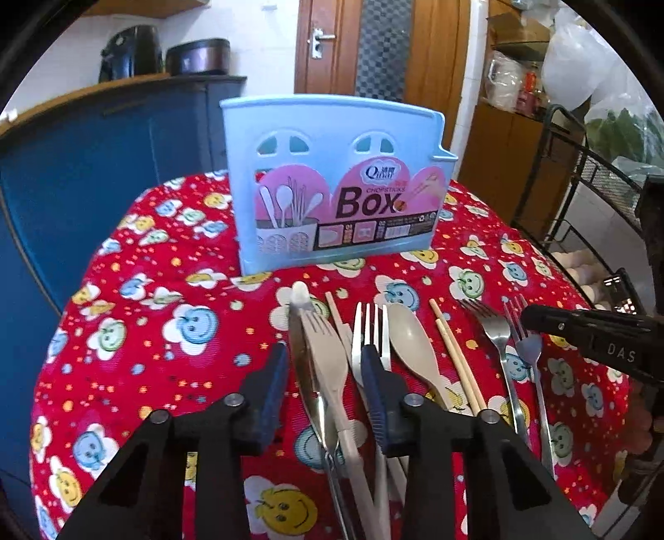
Prompt: What's the 3D distance point (311, 308) to point (438, 109)? Use a full sentence.
Response: A string stretched from point (311, 308) to point (438, 109) would measure 1.406 m.

Prompt: What's the 3D distance point (437, 262) to point (526, 319)? Use a full sentence.
Response: A string stretched from point (437, 262) to point (526, 319) would measure 0.095 m.

Prompt: What's the 3D distance point (488, 232) to point (179, 418)? Use a full sentence.
Response: A string stretched from point (488, 232) to point (179, 418) would measure 0.361 m.

Prompt: Give me the range from the camera to point (526, 319). Use a full sentence.
Response: Judging by eye, point (526, 319) is 0.152 m from the camera.

Prompt: Which is at a greater distance from the camera, point (488, 232) or point (437, 262)? Use a full sentence.
Response: Checking point (488, 232) against point (437, 262), the farther from the camera turns out to be point (488, 232).

Prompt: In this picture, how far from the camera is point (179, 418)? Use a full sentence.
Response: The distance between the lens and point (179, 418) is 0.066 m.

Prompt: Estimate how far from the lens point (311, 308) is. Use a full sentence.
Response: Point (311, 308) appears at a camera distance of 0.169 m.

Prompt: Which has more distance from the camera: point (438, 109) or point (331, 312)? Use a full sentence.
Response: Depth comparison of point (331, 312) and point (438, 109): the farther is point (438, 109).

